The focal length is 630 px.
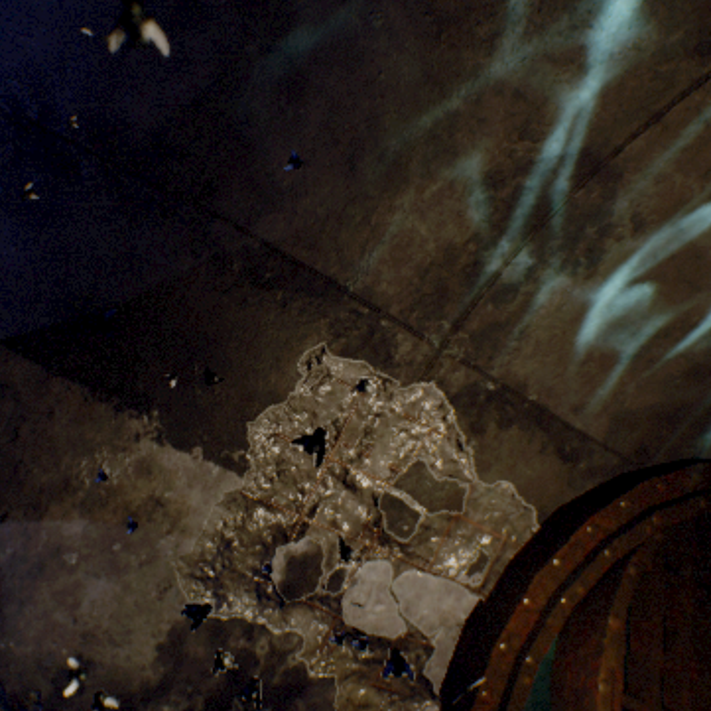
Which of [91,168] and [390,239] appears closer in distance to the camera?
[91,168]

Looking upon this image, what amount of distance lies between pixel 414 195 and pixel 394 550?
1749mm

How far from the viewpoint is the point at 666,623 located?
377cm

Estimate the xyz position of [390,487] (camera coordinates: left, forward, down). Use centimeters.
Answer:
(-16, 318, 66)

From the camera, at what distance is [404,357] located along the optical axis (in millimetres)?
3066

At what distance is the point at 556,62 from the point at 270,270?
53.9 inches

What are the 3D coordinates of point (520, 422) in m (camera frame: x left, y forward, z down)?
(-0.84, 3.40, 0.35)

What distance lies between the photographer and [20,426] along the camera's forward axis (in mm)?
2537

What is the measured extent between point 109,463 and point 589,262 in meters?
2.37

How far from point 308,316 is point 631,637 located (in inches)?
98.7

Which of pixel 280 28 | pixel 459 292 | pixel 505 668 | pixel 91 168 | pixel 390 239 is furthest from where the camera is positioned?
pixel 505 668

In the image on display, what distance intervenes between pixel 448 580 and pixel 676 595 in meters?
1.40

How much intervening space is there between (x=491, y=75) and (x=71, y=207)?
5.83 ft

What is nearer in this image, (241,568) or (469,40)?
(469,40)

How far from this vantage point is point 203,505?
2789mm

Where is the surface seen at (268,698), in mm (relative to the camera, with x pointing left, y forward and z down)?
(434, 3037, 1676)

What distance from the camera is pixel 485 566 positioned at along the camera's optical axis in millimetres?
3494

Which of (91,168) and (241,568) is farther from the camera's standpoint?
(241,568)

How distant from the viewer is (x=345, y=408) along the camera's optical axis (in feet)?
9.87

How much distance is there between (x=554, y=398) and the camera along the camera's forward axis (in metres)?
3.42

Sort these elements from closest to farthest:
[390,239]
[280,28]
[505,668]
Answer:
1. [280,28]
2. [390,239]
3. [505,668]

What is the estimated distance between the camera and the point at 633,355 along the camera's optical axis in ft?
11.2

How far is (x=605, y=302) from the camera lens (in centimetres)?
322
